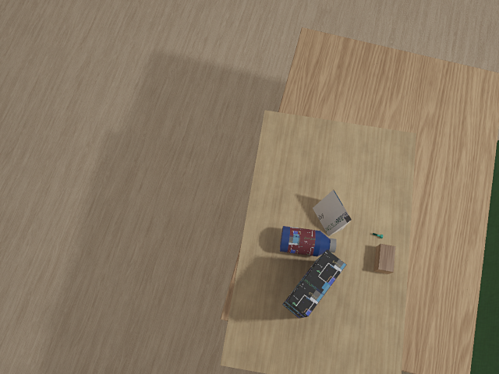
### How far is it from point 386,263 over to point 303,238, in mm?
181 mm.

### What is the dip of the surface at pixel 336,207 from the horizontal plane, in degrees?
68°.

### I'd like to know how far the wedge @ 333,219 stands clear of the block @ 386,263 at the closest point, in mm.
81 mm.

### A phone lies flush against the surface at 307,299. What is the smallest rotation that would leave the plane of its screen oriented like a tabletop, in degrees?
0°.

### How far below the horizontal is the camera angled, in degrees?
73°.

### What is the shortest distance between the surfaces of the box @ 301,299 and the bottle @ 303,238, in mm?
5 mm.

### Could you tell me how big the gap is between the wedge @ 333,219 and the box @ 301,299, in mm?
62 mm.

